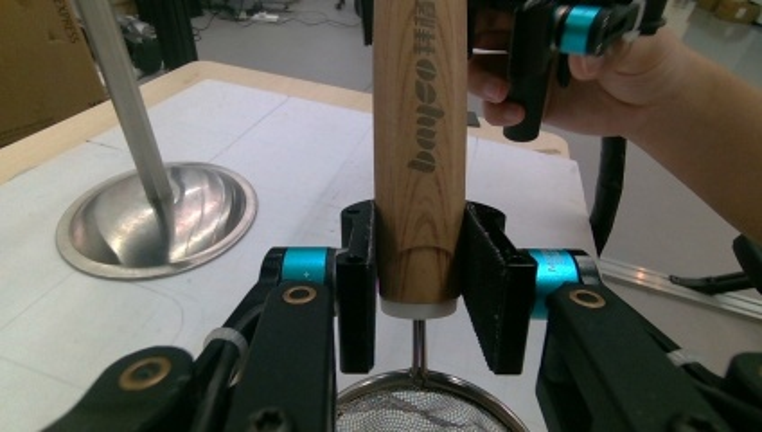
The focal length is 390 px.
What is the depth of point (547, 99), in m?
0.246
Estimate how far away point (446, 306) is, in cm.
9.1
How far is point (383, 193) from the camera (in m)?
0.087
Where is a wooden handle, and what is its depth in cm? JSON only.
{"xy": [419, 26], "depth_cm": 8.6}
